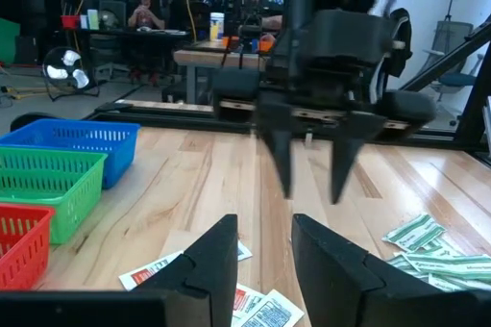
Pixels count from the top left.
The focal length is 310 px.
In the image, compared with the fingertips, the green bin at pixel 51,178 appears higher.
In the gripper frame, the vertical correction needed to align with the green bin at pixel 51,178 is 0.07 m down.
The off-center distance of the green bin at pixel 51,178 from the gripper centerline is 0.24 m to the left.
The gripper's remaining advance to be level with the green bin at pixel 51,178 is 0.25 m.
